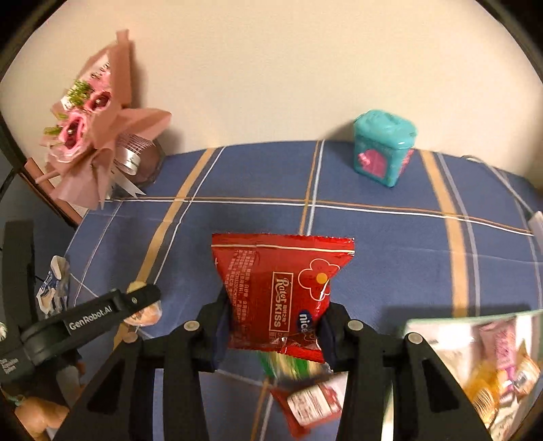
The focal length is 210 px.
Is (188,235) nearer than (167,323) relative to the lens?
No

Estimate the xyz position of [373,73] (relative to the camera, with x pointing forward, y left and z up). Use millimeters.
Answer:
(218, -155, 241)

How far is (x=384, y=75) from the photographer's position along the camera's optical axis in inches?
8.42

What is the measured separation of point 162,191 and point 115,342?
29.3 centimetres

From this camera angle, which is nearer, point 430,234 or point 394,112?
point 430,234

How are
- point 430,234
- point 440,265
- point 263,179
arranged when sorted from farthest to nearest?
point 263,179 > point 430,234 > point 440,265

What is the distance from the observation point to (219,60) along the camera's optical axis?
25.2cm

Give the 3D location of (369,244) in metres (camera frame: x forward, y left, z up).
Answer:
(0.223, -0.115, -0.014)

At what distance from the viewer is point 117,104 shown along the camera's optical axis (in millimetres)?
208

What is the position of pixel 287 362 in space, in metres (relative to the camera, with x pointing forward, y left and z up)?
(0.177, -0.017, -0.128)

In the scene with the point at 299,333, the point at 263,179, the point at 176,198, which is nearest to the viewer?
the point at 299,333

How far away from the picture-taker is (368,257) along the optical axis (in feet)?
0.707

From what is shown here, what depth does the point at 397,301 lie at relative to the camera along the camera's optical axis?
18.1 cm

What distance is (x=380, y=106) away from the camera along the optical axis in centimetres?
26.0

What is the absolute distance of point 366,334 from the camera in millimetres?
67

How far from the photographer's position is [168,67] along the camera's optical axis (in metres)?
0.262

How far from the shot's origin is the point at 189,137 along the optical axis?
1.314 feet

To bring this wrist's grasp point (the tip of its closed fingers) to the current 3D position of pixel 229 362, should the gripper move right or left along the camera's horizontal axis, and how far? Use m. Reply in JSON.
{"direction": "left", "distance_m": 0.044}

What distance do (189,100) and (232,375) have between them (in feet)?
1.464

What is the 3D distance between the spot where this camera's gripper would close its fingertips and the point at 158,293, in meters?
0.118

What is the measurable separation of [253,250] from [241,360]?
0.492ft

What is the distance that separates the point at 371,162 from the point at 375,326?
20.8 centimetres

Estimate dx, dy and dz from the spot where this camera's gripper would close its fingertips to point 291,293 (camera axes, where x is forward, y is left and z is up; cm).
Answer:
(-3.9, -0.8, 0.9)

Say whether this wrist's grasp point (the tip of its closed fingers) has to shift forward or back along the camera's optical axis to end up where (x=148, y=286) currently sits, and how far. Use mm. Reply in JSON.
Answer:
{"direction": "forward", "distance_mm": 36}

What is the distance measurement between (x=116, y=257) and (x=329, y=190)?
38.2 cm

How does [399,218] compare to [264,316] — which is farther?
[399,218]

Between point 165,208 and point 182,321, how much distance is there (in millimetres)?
207
